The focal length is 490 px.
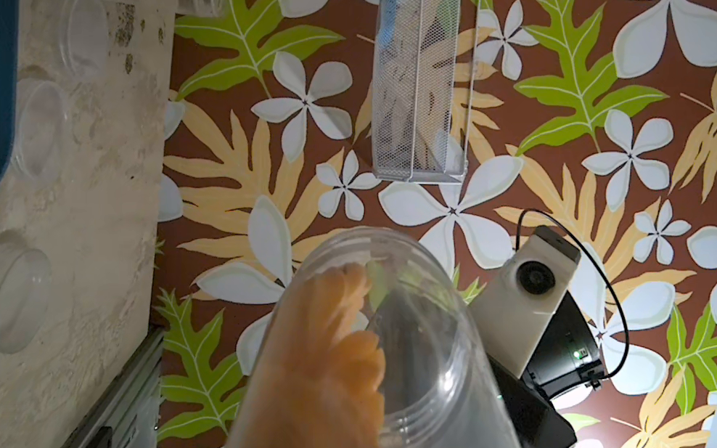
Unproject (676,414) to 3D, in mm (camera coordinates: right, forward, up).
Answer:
(552, 842, -307)

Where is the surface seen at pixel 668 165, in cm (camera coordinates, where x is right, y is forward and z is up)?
(49.0, 75.4, 8.8)

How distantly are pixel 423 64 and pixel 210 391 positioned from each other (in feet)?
1.87

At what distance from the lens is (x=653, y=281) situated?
0.79 m

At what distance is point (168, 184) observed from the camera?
28.12 inches

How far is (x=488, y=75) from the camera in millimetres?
711

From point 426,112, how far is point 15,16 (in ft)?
1.74

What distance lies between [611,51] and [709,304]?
0.43m

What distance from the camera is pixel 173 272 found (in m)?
0.74

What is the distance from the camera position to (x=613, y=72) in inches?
28.45

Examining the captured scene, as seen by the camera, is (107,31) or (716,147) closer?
(107,31)

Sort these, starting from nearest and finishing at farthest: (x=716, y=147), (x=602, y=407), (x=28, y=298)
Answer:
(x=28, y=298) → (x=716, y=147) → (x=602, y=407)

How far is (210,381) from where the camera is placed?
0.77m

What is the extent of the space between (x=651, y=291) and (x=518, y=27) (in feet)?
1.49

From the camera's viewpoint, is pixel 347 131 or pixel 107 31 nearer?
pixel 107 31

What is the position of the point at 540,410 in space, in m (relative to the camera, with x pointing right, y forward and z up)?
(0.102, 0.274, -0.097)

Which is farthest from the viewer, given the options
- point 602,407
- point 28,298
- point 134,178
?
point 602,407

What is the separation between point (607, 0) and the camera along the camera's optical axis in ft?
2.31

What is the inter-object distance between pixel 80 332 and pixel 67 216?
0.12 metres

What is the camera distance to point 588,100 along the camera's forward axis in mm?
727

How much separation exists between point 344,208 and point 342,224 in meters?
0.02

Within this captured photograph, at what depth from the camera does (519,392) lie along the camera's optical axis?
28.5 centimetres

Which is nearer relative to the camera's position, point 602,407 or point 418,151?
point 418,151
